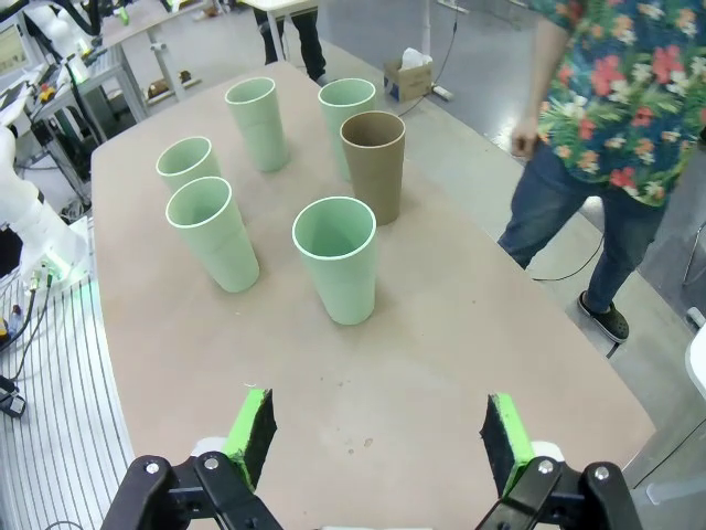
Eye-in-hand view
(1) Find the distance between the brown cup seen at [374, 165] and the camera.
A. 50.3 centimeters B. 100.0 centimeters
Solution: A. 50.3 centimeters
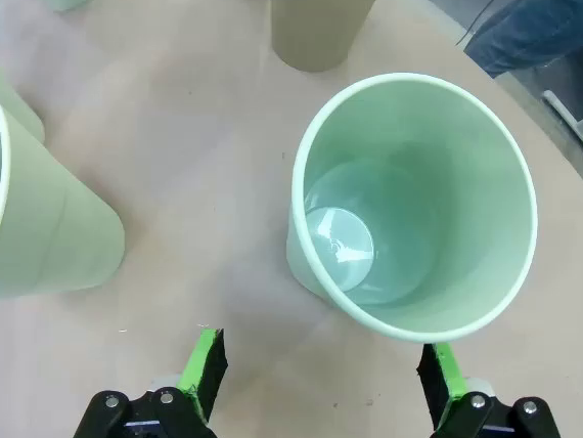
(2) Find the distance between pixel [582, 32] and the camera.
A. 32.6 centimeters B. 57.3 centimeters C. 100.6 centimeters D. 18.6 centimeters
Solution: B. 57.3 centimeters
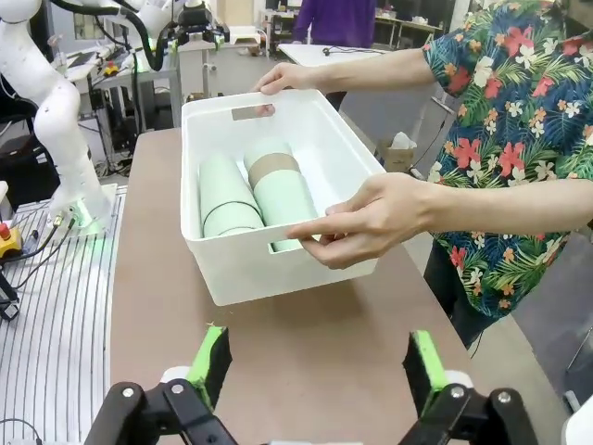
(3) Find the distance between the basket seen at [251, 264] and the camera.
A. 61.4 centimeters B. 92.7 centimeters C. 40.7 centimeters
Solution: C. 40.7 centimeters
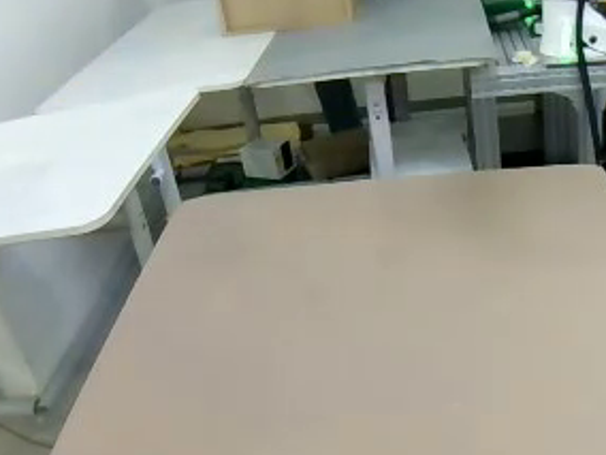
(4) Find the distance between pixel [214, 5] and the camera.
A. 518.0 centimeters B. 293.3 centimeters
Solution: B. 293.3 centimeters
